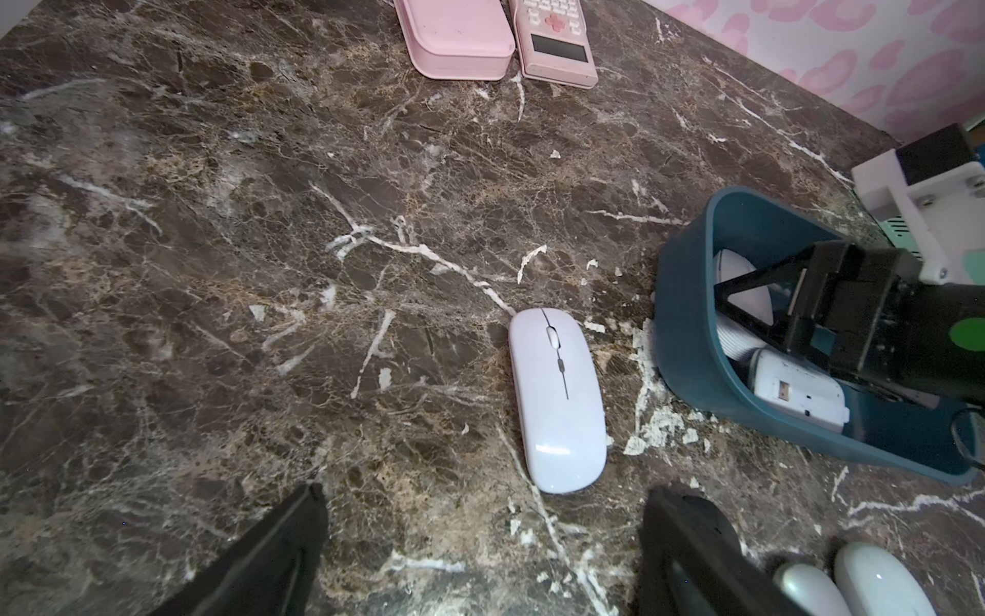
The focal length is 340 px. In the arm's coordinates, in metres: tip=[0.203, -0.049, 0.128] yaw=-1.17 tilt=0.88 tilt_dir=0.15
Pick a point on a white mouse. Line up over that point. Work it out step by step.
White mouse: pixel (559, 396)
Spot straight below the gripper: (422, 476)
Offset right in the image: about 0.078 m
Offset up in the image: about 0.042 m
Image right, in the arm's axes = (cos(yaw), sin(yaw)) = (cos(-1.17), sin(-1.17)) = (0.390, -0.921)
Image up, in the arm's axes = (-sin(yaw), cos(yaw)) = (0.921, 0.390)
Move = offset right * image right + offset up * image up = 0.078 * (0.390, -0.921) + 0.042 * (0.921, 0.390) = (0.069, -0.055) m
Goal = tip + move = (0.203, -0.049) + (0.069, -0.055) = (0.272, -0.104) m
Distance to move = sqrt(0.069^2 + (-0.055)^2) = 0.088 m
Already lined up (within 0.02 m)? 0.088 >= 0.02, so no
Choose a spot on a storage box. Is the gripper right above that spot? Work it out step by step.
Storage box: pixel (456, 33)
Spot straight below the gripper: (422, 476)
Offset right in the image: about 0.003 m
Offset up in the image: about 0.310 m
Image right, in the arm's axes = (cos(yaw), sin(yaw)) = (cos(-1.17), sin(-1.17)) = (0.390, -0.921)
Image up, in the arm's axes = (-sin(yaw), cos(yaw)) = (0.921, 0.390)
Move = offset right * image right + offset up * image up = 0.003 * (0.390, -0.921) + 0.310 * (0.921, 0.390) = (0.287, 0.118) m
Goal = tip + move = (0.203, -0.049) + (0.287, 0.118) = (0.490, 0.069) m
Distance to move = sqrt(0.287^2 + 0.118^2) = 0.310 m
Lined up (within 0.02 m)? 0.310 >= 0.02, so no
